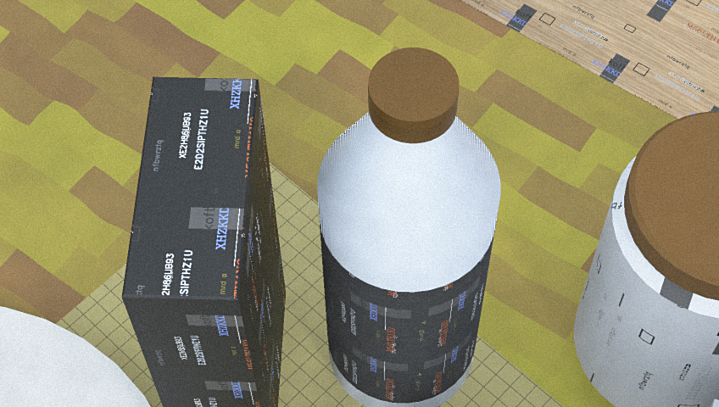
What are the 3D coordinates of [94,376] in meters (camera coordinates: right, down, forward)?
(-0.120, 0.078, 0.580)

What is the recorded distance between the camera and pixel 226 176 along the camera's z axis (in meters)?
0.445

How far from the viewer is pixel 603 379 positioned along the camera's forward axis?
0.572m

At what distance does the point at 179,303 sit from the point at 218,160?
2.14 inches

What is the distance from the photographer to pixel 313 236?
0.632 meters

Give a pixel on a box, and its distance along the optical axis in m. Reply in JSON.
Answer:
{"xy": [207, 248], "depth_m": 0.430}

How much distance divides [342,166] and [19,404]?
0.713 ft

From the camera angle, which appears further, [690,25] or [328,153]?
[690,25]

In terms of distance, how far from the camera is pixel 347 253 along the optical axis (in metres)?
0.470

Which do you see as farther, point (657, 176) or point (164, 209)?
point (657, 176)

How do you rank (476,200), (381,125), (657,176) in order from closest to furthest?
(381,125)
(476,200)
(657,176)

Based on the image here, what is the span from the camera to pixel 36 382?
582mm

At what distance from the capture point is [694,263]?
46.9 cm

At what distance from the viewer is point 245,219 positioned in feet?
1.433

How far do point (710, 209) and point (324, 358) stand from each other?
0.202 m

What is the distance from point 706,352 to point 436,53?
17.5cm

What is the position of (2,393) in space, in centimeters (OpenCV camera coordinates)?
(-16.2, 8.6, 58.2)

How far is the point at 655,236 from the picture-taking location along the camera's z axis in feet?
1.560
